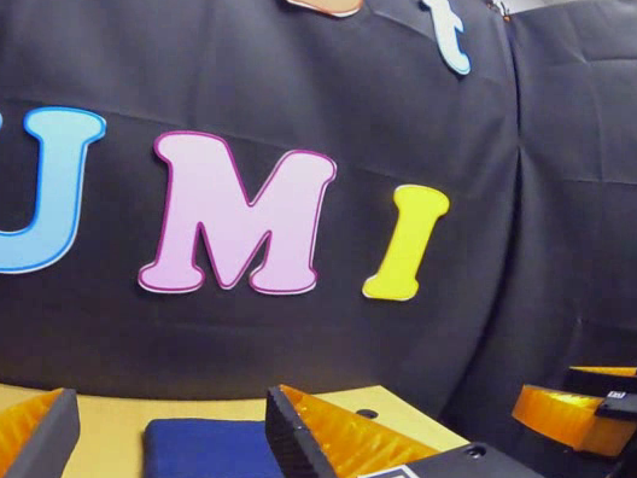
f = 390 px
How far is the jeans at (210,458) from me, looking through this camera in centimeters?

54.0 cm

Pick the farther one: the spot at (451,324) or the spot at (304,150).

the spot at (451,324)

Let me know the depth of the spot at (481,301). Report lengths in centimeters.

99.1 cm

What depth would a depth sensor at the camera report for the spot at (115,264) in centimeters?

56.0 cm

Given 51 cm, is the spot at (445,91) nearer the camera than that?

no

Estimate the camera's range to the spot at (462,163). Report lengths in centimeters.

91.8 cm

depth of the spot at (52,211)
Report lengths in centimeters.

48.4 cm

